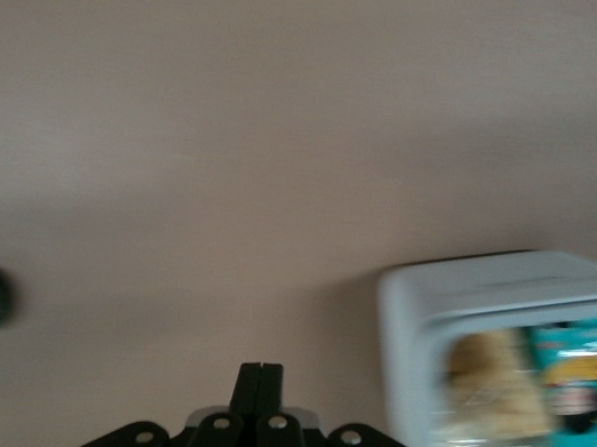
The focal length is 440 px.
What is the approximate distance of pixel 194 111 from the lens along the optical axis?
31.5 centimetres

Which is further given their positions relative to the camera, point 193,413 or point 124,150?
point 193,413

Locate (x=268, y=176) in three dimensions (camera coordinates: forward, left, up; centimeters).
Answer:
(32.5, 2.2, 3.4)

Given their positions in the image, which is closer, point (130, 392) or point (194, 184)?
point (194, 184)

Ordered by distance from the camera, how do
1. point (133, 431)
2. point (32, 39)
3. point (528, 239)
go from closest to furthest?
point (133, 431), point (32, 39), point (528, 239)

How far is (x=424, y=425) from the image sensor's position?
0.227m

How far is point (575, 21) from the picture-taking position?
1.020ft

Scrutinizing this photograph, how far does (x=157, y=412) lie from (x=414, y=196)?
270 millimetres

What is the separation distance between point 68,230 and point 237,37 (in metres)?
0.188

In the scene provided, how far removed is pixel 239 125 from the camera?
1.042 feet

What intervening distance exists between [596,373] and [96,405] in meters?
0.356

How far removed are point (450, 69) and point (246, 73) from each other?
5.58 inches

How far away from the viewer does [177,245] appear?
332mm

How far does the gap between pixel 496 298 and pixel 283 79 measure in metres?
0.198

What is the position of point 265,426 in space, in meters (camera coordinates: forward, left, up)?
(0.114, 0.009, -0.054)

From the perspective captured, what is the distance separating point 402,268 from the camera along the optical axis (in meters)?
0.337

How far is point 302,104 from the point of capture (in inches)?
12.44

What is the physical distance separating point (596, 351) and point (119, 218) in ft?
1.036

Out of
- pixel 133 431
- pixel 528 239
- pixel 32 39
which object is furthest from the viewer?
pixel 528 239

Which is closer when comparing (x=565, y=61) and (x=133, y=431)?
(x=133, y=431)

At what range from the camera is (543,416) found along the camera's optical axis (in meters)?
0.243

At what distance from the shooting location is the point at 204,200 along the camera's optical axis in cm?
32.7

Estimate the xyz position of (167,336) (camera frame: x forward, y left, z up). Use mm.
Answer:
(345, 104, -90)
